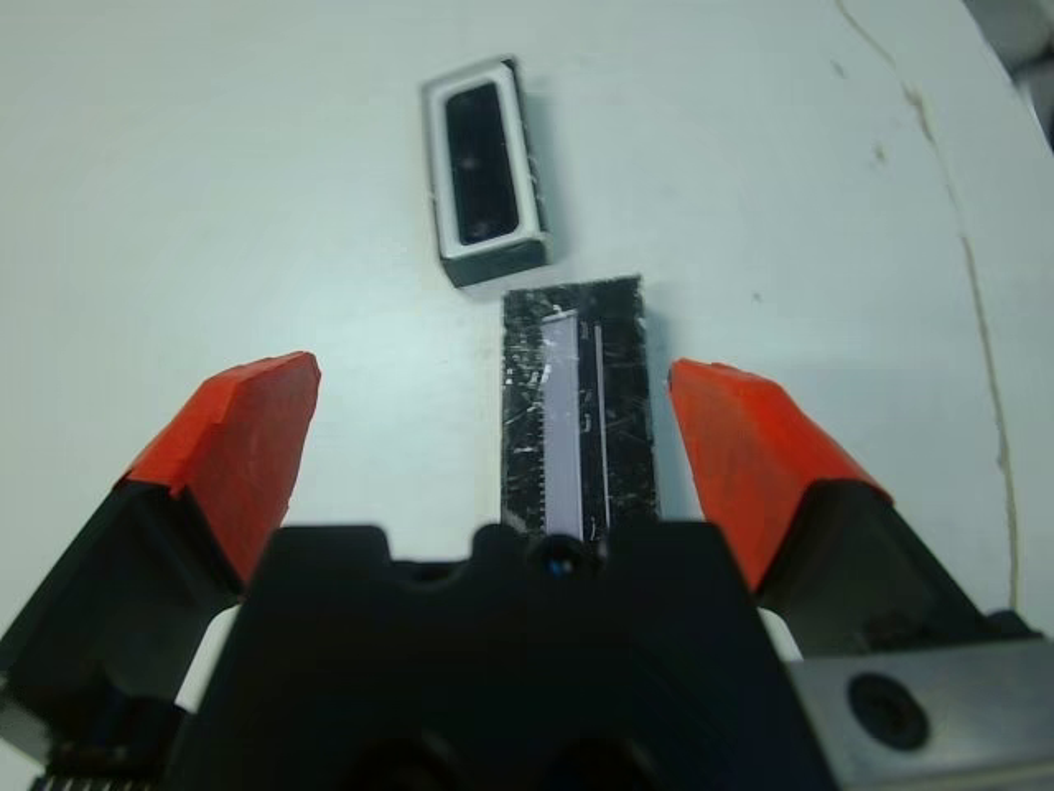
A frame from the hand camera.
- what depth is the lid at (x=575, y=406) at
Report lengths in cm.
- It's 18.1 centimeters away.
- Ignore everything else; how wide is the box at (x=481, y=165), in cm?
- Somewhere near 4.9 centimeters.
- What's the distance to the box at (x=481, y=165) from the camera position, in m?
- Somewhere near 0.219 meters.
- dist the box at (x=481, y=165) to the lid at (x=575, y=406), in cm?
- Around 11.9 centimeters.
